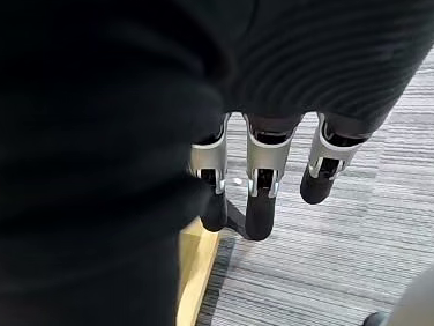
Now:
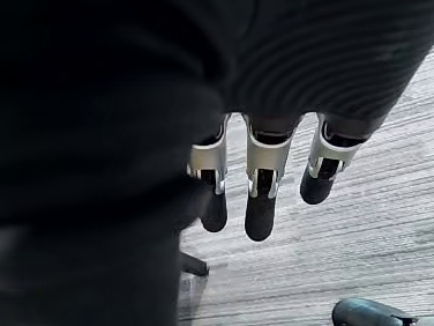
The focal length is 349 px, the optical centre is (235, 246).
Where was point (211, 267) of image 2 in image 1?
hidden
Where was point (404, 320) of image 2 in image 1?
out of view
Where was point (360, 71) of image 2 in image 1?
on the gripper
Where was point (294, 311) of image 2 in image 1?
[326, 305]
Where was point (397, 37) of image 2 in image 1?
on the gripper
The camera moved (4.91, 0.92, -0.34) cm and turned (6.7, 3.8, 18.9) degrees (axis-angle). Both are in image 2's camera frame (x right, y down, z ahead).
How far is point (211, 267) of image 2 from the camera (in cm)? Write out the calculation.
In image 1: hidden, so can't triangulate
Depth by eye ≈ 66.5 cm
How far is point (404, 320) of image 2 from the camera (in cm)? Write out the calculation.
In image 1: out of view, so can't triangulate
Depth by eye ≈ 49.2 cm
